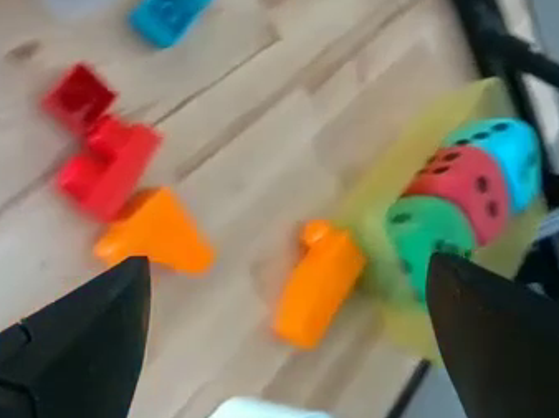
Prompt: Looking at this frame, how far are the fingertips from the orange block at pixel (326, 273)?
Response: About 33 centimetres.

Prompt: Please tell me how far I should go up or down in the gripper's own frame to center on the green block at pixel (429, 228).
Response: 14 centimetres down.

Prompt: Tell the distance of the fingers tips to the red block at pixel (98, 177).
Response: About 24 centimetres.

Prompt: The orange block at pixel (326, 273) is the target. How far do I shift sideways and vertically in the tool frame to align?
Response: 6 centimetres to the right, then 16 centimetres down.

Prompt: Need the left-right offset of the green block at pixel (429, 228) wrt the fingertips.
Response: 14 centimetres to the right.

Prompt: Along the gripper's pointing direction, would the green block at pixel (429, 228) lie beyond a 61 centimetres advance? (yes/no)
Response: No.

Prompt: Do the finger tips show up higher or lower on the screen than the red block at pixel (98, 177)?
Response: Lower.

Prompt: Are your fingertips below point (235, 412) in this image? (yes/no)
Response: No.

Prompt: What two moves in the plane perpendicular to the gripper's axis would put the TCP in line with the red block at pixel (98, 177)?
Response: 10 centimetres to the left, then 5 centimetres down.

